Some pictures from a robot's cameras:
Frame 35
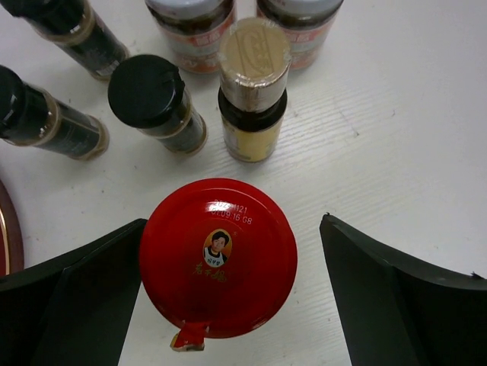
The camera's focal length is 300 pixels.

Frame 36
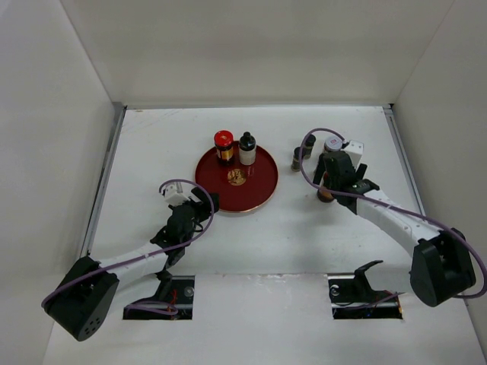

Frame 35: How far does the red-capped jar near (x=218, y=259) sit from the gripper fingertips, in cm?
4.2

